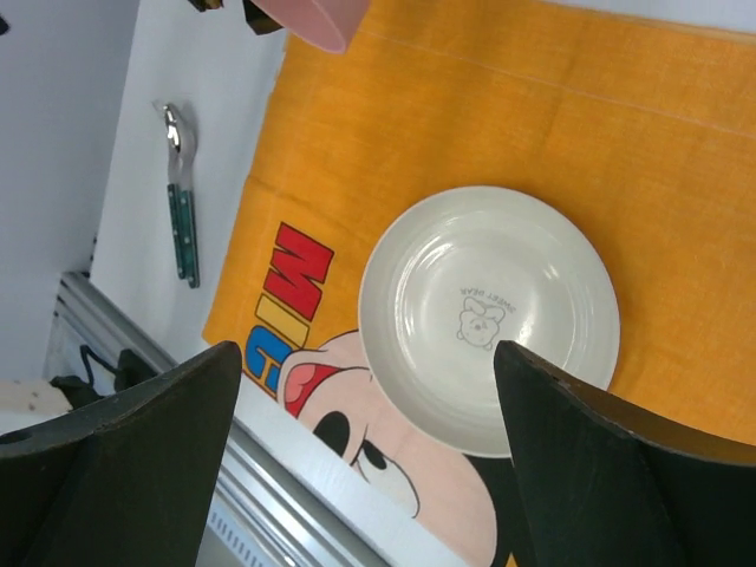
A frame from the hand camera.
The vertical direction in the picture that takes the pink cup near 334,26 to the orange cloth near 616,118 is down.
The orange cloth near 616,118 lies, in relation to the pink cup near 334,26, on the right side of it in the image.
